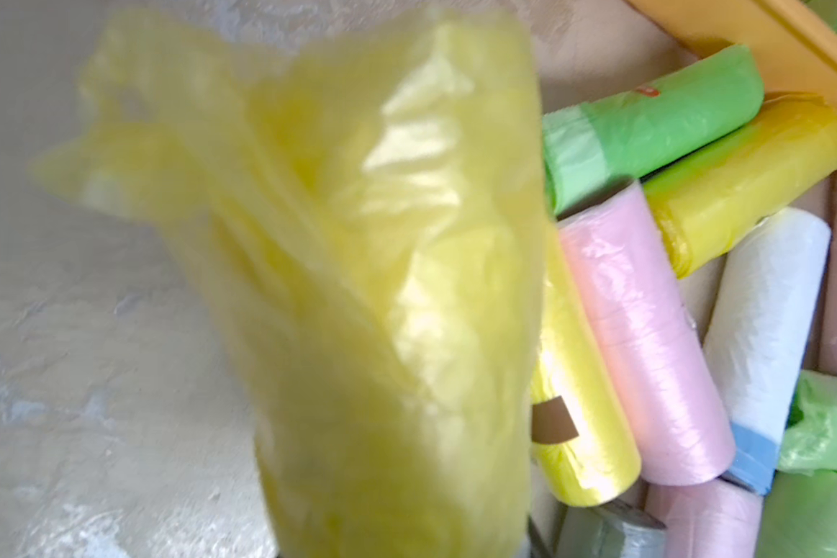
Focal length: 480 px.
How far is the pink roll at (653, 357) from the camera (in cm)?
21.3
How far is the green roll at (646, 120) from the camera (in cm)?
22.2
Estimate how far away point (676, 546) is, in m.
0.23
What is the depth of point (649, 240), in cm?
21.3
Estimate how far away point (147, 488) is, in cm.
18.1
